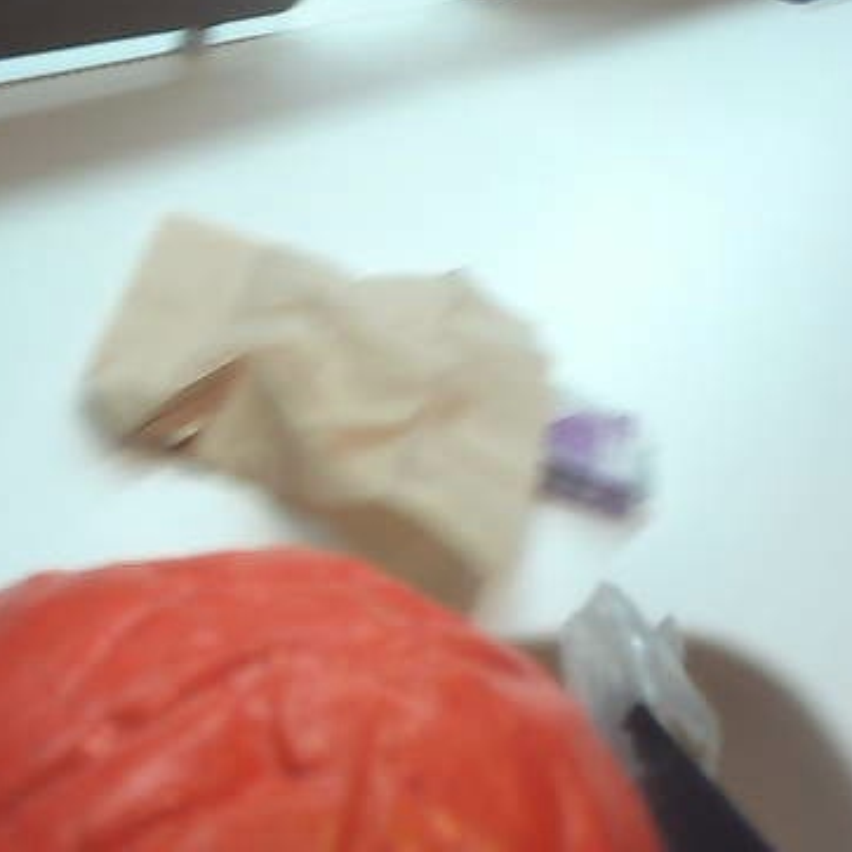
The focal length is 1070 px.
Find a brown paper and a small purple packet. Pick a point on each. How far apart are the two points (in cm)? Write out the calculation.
Brown paper: at (387, 398), depth: about 43.2 cm
Small purple packet: at (596, 450), depth: about 45.2 cm
Offset in the image plane: about 9.3 cm
Depth offset = 45.2 - 43.2 = 2.0 cm
Straight-line distance = sqrt(offset in the image plane^2 + depth offset^2) = sqrt(9.3^2 + 2.0^2) = 9.5 cm
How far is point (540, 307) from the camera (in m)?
0.555
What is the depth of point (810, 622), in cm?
41.2
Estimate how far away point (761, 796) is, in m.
0.318
